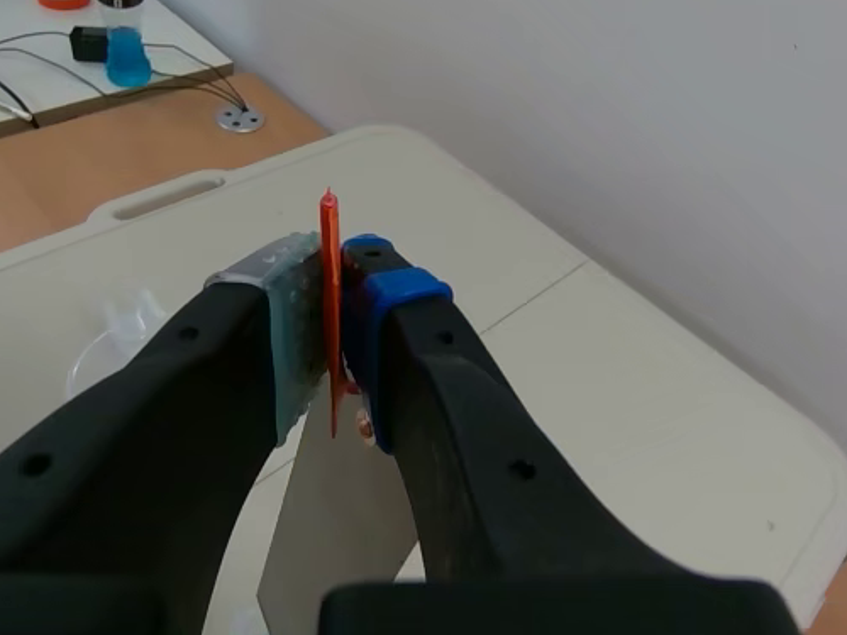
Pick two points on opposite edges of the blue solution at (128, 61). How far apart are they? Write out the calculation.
Physical span ≈ 9.1 cm
Edges: (128, 27), (128, 87)
Apparent span = 87 − 27 = 60 px
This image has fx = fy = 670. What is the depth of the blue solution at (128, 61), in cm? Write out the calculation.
Depth = focal length × physical span / apparent span = 670 × 9.1 / 60 = 101.6 cm
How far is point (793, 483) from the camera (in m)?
0.476
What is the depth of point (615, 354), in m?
0.535
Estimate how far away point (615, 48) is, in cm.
66.6
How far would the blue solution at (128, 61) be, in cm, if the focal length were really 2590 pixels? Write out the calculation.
Depth = focal length × physical span / apparent span = 2590 × 9.1 / 60 = 392.8 cm
